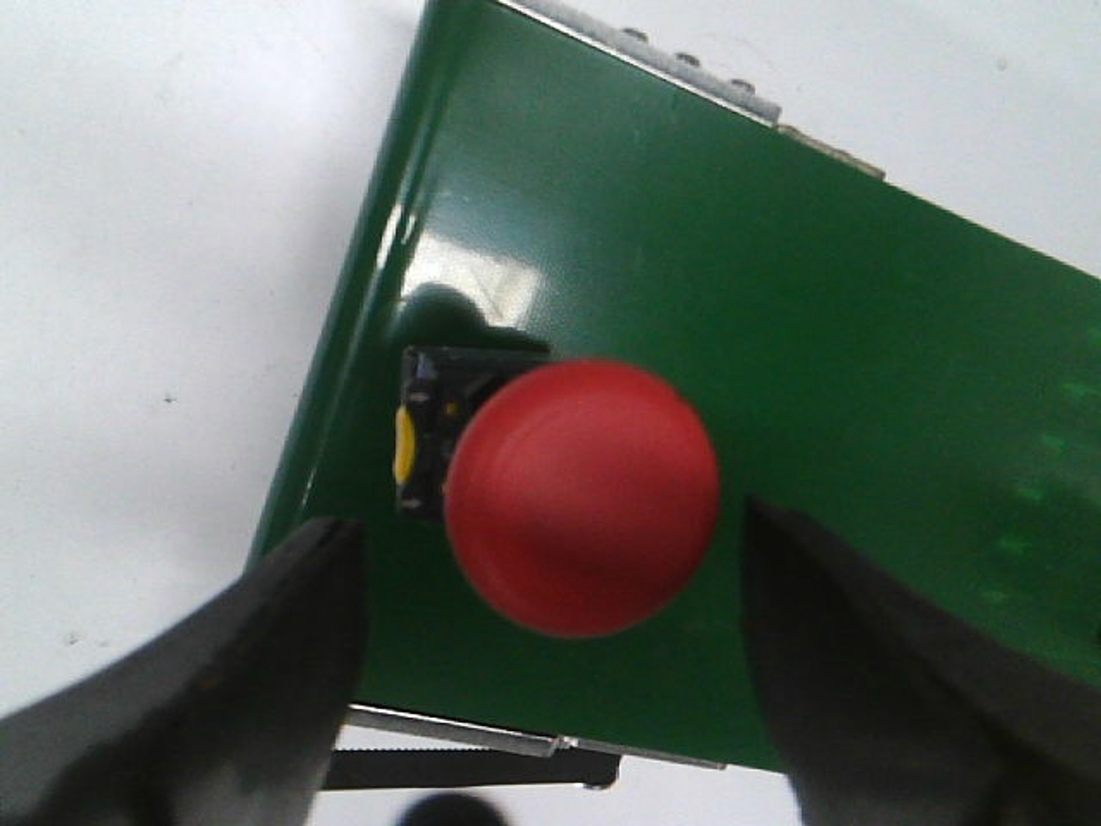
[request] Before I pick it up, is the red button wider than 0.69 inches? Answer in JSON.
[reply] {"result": true}
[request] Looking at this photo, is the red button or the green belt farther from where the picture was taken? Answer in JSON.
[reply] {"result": "green belt"}
